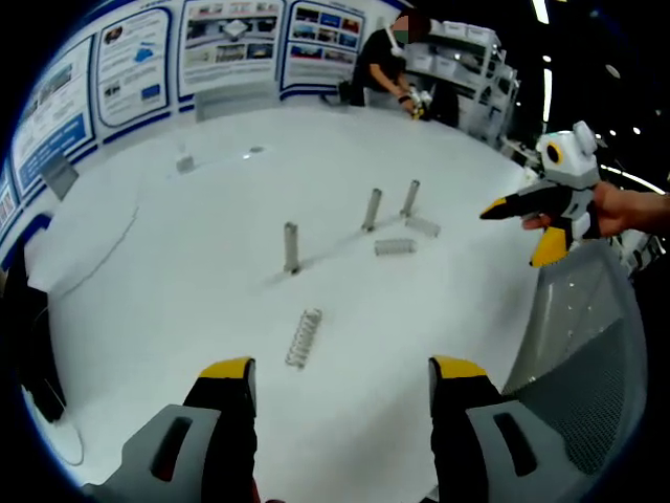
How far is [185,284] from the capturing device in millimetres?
190

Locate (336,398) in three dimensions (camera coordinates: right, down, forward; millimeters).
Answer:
(-2, 108, 144)

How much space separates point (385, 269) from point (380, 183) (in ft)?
0.681

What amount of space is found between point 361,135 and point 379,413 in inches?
27.04

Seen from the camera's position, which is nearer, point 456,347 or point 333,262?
point 456,347

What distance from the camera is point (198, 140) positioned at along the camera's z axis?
1.622ft

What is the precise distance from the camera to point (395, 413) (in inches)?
5.44

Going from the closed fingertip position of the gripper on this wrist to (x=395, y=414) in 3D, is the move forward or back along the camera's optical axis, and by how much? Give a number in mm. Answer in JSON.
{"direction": "forward", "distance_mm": 22}

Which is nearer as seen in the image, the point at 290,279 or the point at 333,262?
the point at 290,279

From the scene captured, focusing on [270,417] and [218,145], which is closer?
[270,417]

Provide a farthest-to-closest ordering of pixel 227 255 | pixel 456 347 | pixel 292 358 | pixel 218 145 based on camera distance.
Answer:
pixel 218 145
pixel 227 255
pixel 456 347
pixel 292 358

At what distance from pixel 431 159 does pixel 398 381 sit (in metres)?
0.600

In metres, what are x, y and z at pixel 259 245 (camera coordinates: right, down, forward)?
(-0.091, -0.012, 0.242)

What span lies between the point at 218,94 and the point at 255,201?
84.1 cm

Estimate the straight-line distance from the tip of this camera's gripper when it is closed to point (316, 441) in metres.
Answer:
0.077

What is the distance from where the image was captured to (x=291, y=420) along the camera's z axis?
5.00 inches

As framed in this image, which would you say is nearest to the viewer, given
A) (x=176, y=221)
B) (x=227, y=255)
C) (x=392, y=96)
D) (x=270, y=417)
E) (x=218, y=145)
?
(x=270, y=417)

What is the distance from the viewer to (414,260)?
25.8 centimetres

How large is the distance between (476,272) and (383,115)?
1104 mm

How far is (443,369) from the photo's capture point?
8.5cm

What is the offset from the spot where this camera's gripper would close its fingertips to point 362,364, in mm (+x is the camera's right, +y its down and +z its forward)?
(16, 30, 51)

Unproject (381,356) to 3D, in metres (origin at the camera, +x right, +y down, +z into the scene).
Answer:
(0.036, 0.085, 0.173)

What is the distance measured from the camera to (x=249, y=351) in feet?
0.525

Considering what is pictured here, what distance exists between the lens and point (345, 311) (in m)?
0.200

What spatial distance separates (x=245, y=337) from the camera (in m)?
0.168

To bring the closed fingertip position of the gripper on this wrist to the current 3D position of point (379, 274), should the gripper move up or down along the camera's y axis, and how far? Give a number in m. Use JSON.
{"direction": "up", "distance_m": 0.040}

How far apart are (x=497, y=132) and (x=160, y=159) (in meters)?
3.590
